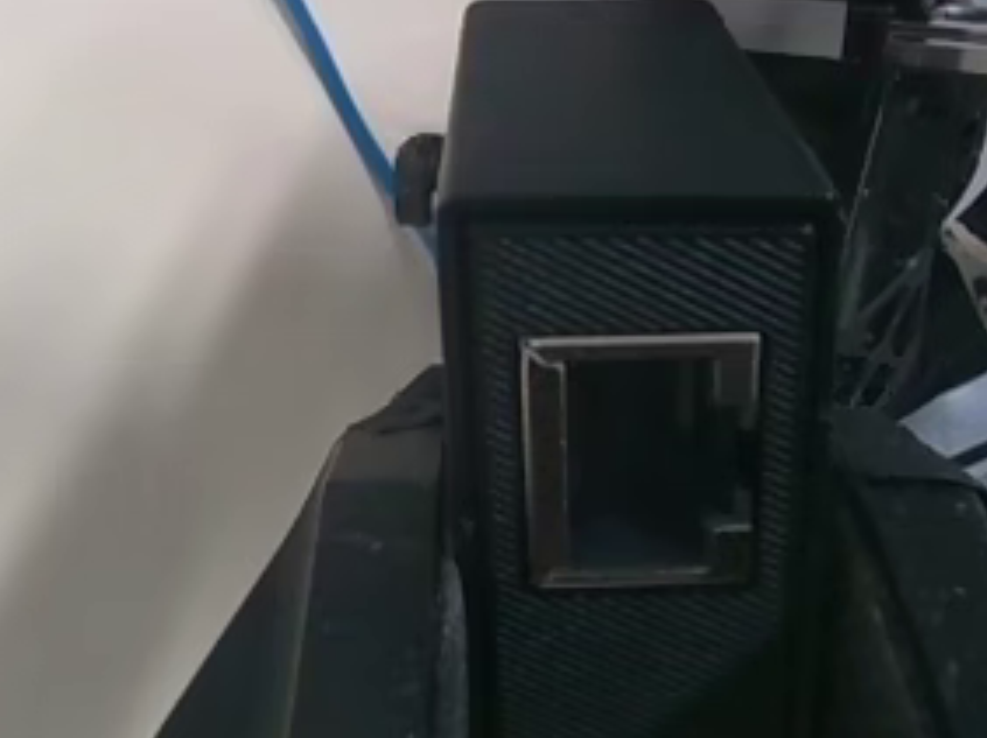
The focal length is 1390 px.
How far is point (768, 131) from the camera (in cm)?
8.3
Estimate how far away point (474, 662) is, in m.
0.078
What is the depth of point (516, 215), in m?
0.074
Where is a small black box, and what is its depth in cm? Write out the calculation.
Location: (631, 208)
Endpoints: (454, 528), (814, 517)
Span in pixels = √((814 − 454)² + (528 − 517)²) = 360 px
True span ≈ 2.0 cm
Depth = focal length × true span / span in pixels = 1390 × 2.0 / 360 = 7.7 cm
